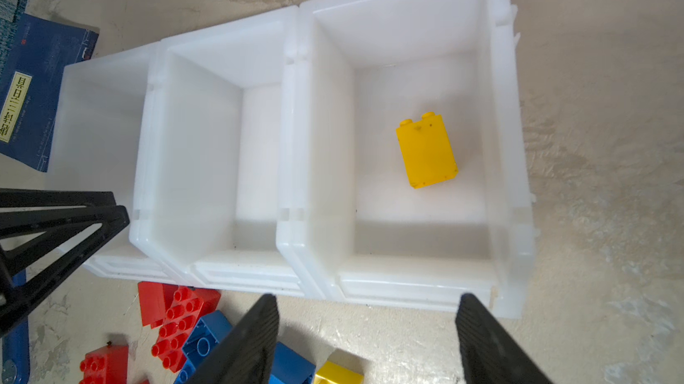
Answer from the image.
Operator: quick one: does the yellow lego at <423, 138> move right or left to get to the small blue plastic brick at <293, 369>?
Robot: left
Operator: With the yellow lego at <423, 138> as the fixed target, is the small blue plastic brick at <293, 369> moved down or up in the image?
Robot: up
Operator: Say the robot moves its gripper 20 mm forward in the direction it's pointing. Would the fingertips end up past where they'd be level with the small blue plastic brick at <293, 369>?
Robot: no
Operator: Is it true that advancing the gripper 250 mm would make its fingertips overshoot the yellow lego at <423, 138>?
Robot: yes
